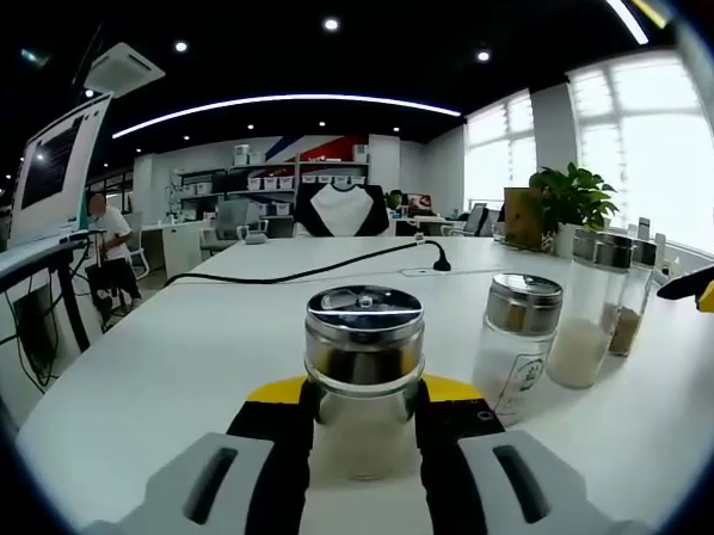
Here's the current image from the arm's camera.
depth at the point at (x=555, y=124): 1.77 m
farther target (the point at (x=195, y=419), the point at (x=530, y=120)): The point at (x=530, y=120)
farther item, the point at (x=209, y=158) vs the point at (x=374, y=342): The point at (x=209, y=158)
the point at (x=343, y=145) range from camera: 4.82 m
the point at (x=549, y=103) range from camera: 1.74 m
